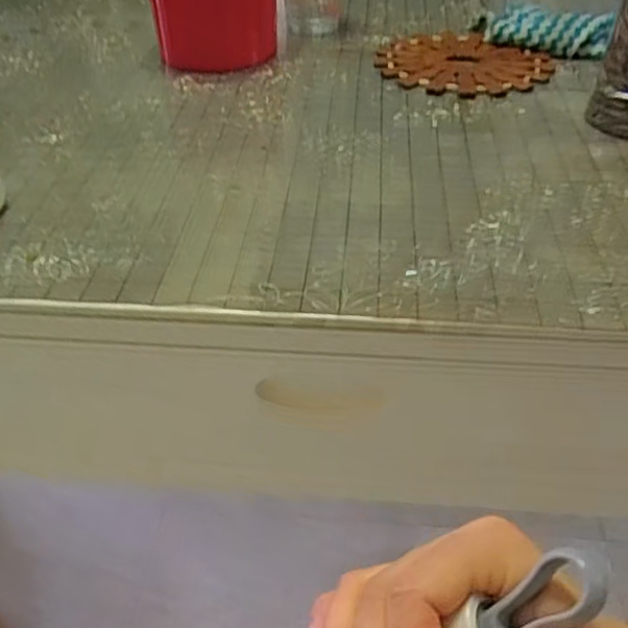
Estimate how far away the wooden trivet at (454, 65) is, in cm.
76.5
